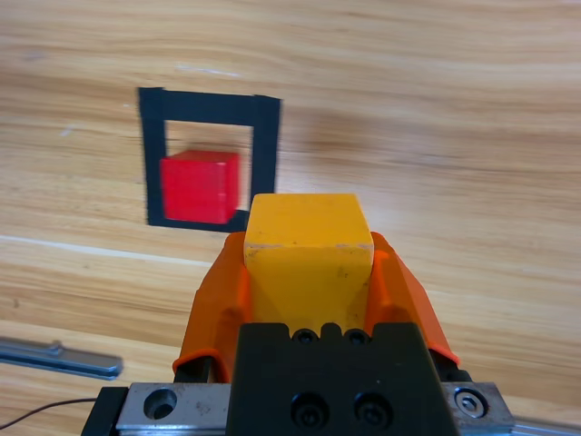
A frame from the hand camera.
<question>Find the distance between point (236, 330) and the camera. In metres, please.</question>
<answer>0.097</answer>
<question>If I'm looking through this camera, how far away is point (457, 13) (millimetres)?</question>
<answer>208</answer>
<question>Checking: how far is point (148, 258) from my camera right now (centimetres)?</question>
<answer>29.5</answer>
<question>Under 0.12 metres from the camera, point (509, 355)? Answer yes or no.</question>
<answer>no</answer>
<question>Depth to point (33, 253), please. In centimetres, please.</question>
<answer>30.8</answer>
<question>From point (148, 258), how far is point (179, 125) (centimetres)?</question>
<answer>11.4</answer>
